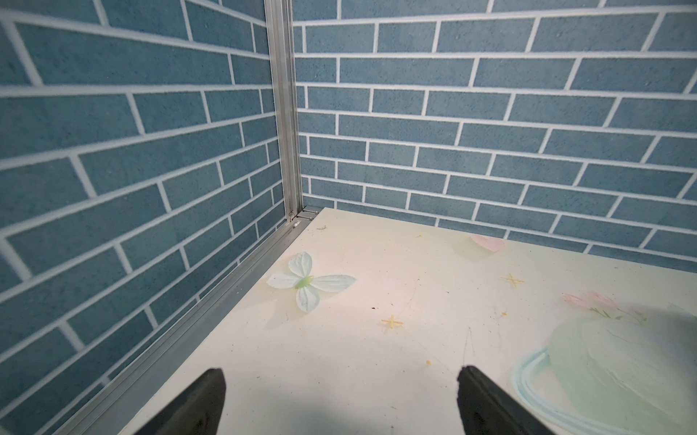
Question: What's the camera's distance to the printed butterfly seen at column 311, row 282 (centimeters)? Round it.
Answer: 33 centimeters

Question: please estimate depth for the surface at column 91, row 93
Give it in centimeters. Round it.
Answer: 21 centimeters

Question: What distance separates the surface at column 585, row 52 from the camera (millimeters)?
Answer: 318 millimeters

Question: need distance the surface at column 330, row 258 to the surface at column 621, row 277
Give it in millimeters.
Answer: 433 millimeters

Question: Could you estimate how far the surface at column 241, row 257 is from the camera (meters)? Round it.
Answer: 0.44 meters

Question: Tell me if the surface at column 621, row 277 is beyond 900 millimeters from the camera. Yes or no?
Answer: no

